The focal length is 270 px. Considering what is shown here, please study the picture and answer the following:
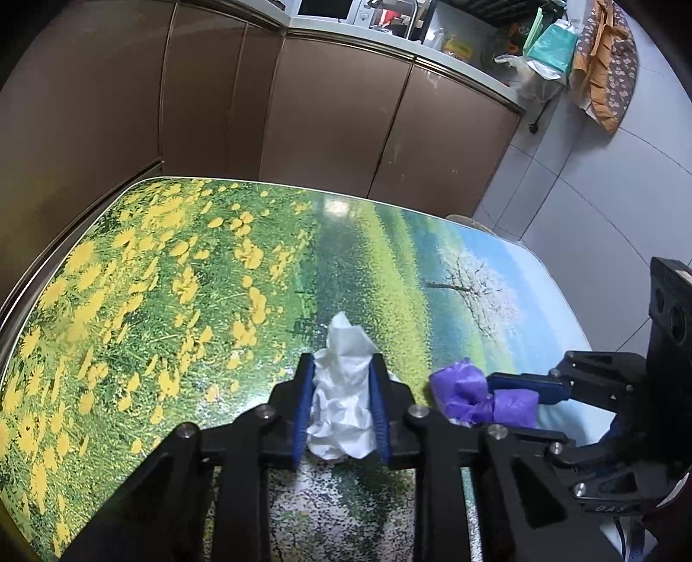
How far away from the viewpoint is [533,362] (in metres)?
0.186

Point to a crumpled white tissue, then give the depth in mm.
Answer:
(344, 389), 105 mm

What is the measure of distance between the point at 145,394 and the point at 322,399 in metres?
0.097

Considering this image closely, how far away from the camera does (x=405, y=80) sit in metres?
0.673

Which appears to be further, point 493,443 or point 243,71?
point 243,71

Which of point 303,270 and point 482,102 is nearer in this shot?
point 303,270

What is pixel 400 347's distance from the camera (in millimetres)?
167

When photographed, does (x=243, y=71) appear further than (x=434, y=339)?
Yes

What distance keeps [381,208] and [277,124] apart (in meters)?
0.792

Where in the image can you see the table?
(173, 281)

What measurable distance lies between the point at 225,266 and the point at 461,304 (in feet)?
0.630

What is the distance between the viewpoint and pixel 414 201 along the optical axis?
3.316ft

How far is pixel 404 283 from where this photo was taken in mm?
212

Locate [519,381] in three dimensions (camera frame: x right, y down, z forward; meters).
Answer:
(0.106, 0.054, 0.126)

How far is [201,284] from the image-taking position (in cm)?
16.3

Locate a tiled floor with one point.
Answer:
(605,195)

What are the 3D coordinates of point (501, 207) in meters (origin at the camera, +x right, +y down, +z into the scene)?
(0.593, -0.311, 0.825)

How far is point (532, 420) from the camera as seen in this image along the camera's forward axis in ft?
0.343

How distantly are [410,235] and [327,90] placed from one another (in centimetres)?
79.0

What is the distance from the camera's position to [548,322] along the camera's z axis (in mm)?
232
